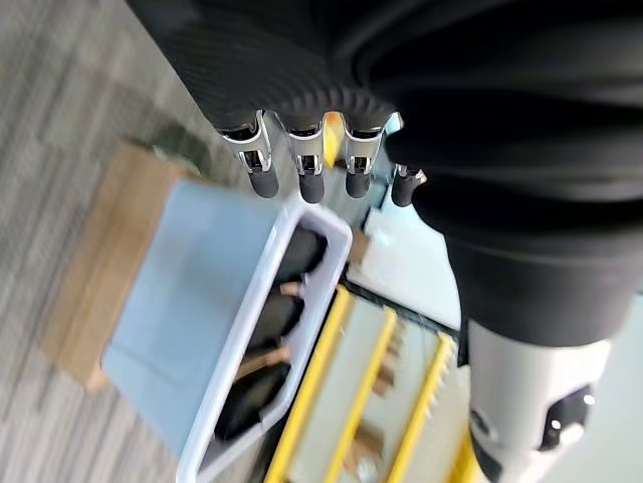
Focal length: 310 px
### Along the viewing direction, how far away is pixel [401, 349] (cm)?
~170 centimetres

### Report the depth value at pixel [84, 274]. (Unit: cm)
~56 centimetres

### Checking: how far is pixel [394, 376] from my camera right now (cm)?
~170 centimetres

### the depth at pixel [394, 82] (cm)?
~8 centimetres

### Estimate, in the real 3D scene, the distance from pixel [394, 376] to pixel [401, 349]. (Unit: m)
~0.15 metres

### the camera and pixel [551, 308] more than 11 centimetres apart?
No

